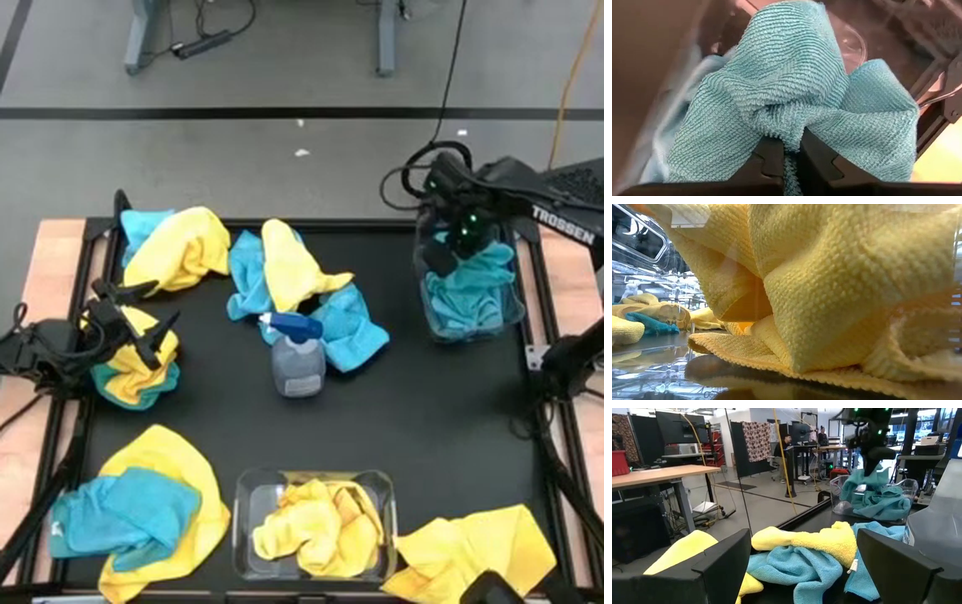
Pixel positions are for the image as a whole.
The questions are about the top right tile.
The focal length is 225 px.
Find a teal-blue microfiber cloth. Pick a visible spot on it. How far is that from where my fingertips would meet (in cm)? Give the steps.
Where the fingertips would meet: pixel (791, 136), depth ≈ 10.9 cm
Teal-blue microfiber cloth: pixel (788, 102), depth ≈ 9.5 cm
Ahead = object depth − fingertip depth = 9.5 − 10.9 = -1.4 cm
Right of the fingertips ≈ -0.3 cm
Down from the fingertips ≈ -1.6 cm
Total distance = √(ahead² + right² + down²) = √((-1.4)² + (-0.3)² + (-1.6)²) = 2.1 cm
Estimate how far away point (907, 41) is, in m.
0.253
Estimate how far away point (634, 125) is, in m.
0.231
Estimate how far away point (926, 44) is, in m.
0.256
